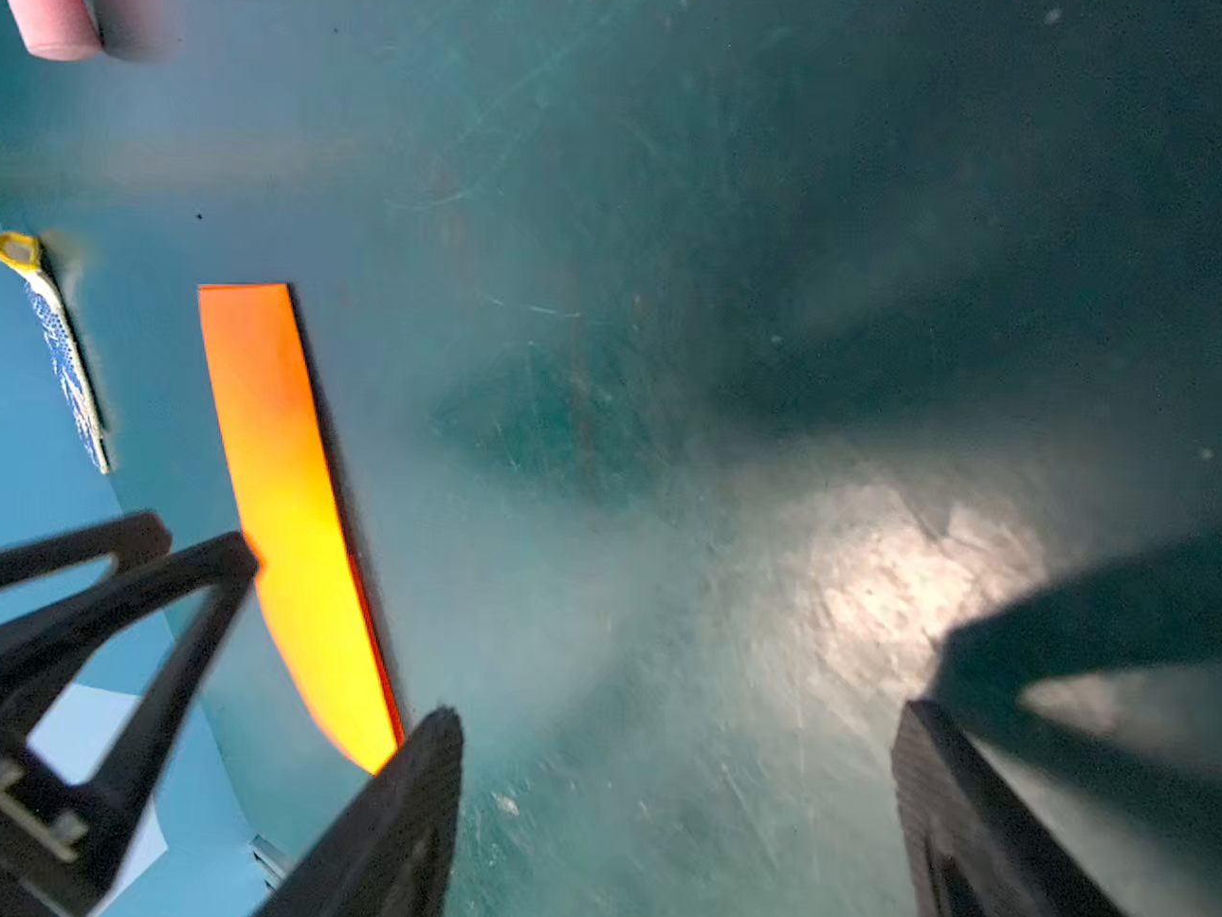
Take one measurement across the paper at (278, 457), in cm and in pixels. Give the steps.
True span ≈ 22.7 cm
Edge pixels: (234, 286), (357, 765)
Span in pixels = √((357 − 234)² + (765 − 286)²) = 495 px
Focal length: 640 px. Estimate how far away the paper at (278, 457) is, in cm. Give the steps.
Depth = focal length × true span / span in pixels = 640 × 22.7 / 495 = 29.3 cm
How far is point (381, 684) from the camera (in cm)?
25.9
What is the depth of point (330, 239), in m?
0.187
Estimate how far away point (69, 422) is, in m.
0.650
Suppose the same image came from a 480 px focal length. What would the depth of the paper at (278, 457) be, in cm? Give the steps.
Depth = focal length × true span / span in pixels = 480 × 22.7 / 495 = 22.0 cm
